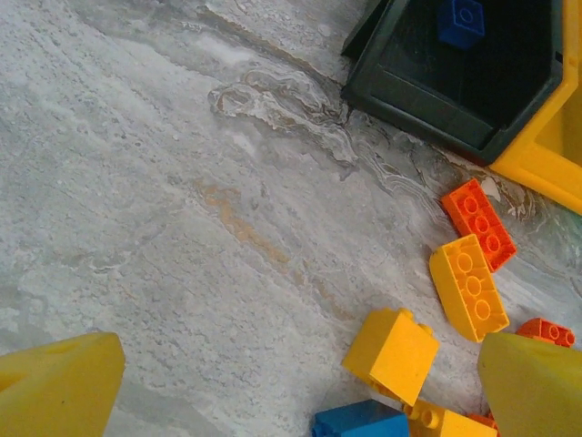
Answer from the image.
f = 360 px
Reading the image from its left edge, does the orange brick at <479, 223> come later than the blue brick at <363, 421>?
yes
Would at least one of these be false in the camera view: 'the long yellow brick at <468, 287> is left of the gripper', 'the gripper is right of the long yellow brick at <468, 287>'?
yes
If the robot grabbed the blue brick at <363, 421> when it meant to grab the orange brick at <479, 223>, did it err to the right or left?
left
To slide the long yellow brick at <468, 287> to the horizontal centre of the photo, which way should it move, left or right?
left
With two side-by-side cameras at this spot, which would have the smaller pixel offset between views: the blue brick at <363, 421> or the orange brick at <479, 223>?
the orange brick
